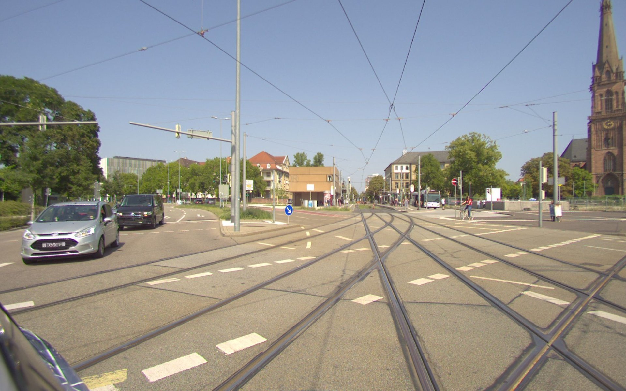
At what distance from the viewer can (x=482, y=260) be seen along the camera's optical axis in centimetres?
850

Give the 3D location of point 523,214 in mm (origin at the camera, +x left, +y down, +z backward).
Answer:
(-25710, 2378, -38771)

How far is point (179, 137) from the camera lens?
67.2 ft

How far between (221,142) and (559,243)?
724 inches

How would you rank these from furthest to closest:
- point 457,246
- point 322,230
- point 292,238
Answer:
point 322,230 → point 292,238 → point 457,246

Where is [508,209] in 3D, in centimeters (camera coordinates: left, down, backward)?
(-2843, 216, -4615)

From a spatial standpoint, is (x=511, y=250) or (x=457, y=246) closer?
(x=511, y=250)

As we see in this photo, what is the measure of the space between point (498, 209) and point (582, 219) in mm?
24169

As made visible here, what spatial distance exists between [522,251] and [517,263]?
8.22 feet

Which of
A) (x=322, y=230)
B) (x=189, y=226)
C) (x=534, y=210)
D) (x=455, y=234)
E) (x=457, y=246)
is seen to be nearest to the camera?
(x=457, y=246)

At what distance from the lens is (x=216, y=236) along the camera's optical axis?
50.3 feet

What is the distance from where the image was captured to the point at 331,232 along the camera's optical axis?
17.0m

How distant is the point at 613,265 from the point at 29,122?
61849 mm

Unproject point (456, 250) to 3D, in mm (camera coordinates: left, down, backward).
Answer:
(-4585, 1696, -10066)

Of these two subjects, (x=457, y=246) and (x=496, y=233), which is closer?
(x=457, y=246)

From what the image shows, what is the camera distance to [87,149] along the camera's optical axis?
163ft

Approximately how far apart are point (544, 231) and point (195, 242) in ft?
55.1

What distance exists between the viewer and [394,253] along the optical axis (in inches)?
381

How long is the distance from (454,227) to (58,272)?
61.7 ft

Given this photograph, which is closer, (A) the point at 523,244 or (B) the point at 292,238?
(A) the point at 523,244

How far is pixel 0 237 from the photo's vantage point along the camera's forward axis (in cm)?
1824

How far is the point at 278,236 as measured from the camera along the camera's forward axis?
49.6 ft

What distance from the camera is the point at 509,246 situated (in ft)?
36.4
